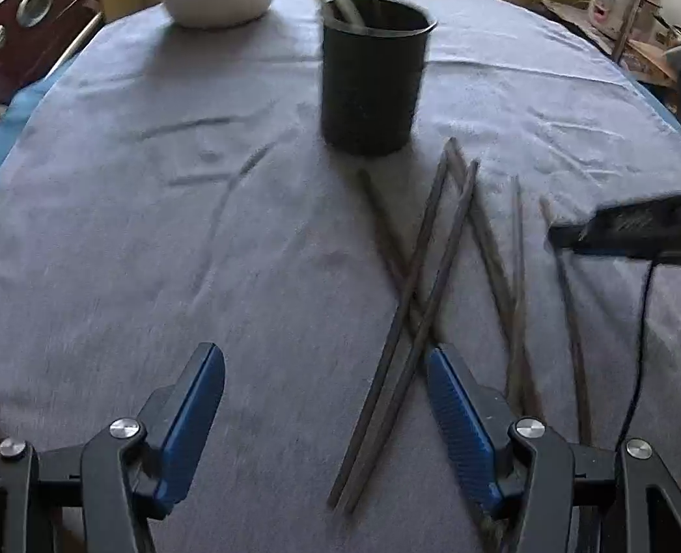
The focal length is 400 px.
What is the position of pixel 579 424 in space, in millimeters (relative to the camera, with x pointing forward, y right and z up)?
(187, 136, -86)

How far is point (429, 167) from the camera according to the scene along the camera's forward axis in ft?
0.945

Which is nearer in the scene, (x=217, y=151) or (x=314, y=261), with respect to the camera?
(x=314, y=261)

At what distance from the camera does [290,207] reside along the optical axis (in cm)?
25.9

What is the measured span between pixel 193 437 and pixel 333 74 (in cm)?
23.3

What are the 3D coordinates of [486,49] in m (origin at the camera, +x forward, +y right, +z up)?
(0.421, 0.189, 0.281)

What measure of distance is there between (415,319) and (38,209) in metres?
0.291

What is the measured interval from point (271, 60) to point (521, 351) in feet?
1.167

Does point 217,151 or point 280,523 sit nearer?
point 280,523

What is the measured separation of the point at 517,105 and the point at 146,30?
48.3cm

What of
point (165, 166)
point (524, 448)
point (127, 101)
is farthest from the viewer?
point (127, 101)

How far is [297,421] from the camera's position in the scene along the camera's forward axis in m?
0.187

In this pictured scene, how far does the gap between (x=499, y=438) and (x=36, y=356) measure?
24.5 centimetres

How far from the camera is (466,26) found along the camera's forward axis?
460 millimetres

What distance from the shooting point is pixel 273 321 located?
21.5 centimetres

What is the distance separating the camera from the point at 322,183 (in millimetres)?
272

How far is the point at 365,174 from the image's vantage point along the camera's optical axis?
0.908ft

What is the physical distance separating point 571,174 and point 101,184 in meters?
0.388

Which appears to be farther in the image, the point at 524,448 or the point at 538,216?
the point at 538,216

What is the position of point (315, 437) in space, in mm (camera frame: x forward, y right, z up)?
(183, -11, -78)

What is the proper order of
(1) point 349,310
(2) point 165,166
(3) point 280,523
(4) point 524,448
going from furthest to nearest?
(2) point 165,166, (1) point 349,310, (3) point 280,523, (4) point 524,448

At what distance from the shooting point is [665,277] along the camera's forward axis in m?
0.245

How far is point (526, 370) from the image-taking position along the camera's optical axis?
0.205 metres
